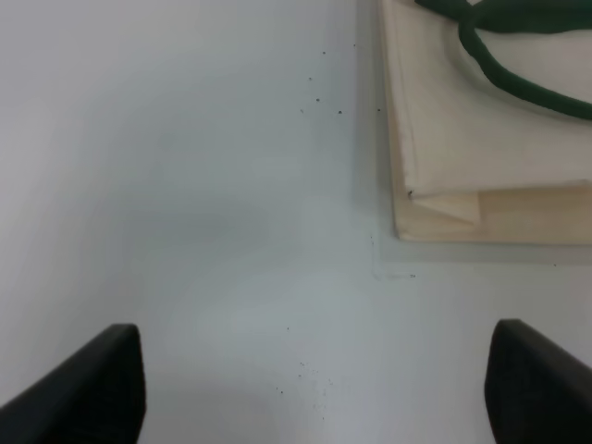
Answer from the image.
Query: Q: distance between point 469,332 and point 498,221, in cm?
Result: 8.9 cm
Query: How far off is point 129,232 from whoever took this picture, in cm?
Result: The depth is 41.6 cm.
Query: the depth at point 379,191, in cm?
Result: Maybe 43.7 cm.
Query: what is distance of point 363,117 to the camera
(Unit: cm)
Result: Roughly 48.1 cm from the viewpoint.
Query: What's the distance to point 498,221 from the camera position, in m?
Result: 0.414 m, roughly.
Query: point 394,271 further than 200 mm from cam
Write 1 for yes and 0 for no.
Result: 1
